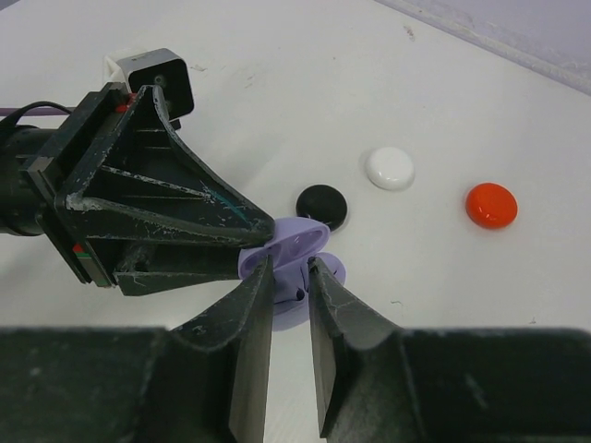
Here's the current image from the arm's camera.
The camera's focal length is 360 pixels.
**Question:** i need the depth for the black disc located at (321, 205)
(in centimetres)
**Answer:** Close to 34 cm.

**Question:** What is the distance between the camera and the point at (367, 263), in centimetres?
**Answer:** 33 cm or so.

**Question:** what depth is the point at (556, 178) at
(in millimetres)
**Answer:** Somewhere near 396 mm.

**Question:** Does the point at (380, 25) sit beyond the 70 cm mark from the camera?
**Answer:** No

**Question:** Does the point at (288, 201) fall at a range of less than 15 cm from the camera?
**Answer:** No

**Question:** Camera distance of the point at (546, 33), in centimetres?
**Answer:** Roughly 45 cm from the viewpoint.

